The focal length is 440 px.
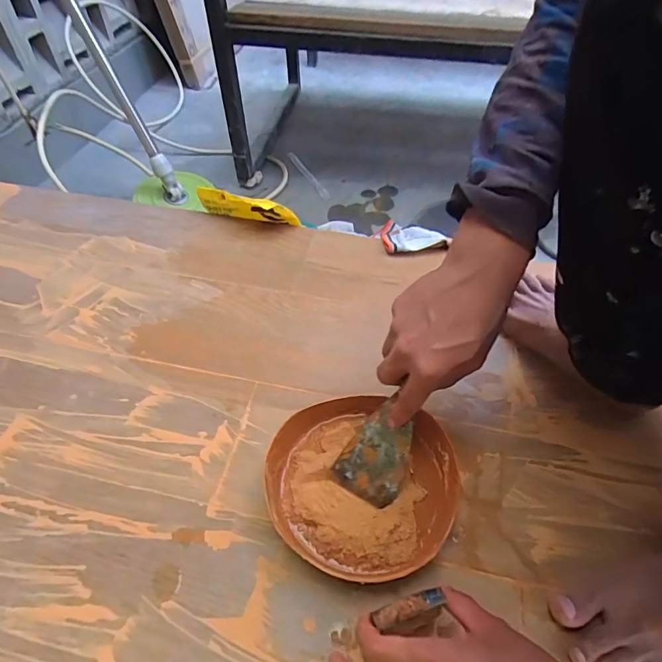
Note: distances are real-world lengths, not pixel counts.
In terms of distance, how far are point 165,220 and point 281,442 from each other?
46.8 cm

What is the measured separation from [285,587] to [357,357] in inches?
10.59

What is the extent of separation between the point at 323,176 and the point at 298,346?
1.843 ft

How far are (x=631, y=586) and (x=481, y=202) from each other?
35.1cm

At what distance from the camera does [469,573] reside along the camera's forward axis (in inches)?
16.19

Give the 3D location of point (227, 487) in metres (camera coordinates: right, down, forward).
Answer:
(-0.108, 0.163, 0.458)

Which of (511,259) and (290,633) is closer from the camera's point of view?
(511,259)

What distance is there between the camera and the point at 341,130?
1.151 m

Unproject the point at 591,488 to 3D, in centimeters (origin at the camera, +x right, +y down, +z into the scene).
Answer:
(26.9, 16.3, 45.4)

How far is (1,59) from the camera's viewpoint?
0.884 metres

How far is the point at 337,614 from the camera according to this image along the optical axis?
0.388 meters

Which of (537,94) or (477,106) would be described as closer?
(537,94)

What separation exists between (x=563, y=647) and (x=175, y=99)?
1434 mm

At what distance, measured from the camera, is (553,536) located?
0.427 m

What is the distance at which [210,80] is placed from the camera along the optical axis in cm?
131.7

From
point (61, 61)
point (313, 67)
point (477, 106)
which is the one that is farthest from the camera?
point (313, 67)

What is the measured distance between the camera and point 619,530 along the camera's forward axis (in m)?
0.426

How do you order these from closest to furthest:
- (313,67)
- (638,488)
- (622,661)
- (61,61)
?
(622,661)
(638,488)
(61,61)
(313,67)

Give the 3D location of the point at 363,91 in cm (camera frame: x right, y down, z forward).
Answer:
(9.8, -71.4, 131.3)

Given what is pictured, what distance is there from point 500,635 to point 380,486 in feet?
0.515

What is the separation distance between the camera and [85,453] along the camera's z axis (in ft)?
1.583

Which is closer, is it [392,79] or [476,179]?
[476,179]

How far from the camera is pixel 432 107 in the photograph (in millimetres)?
1275
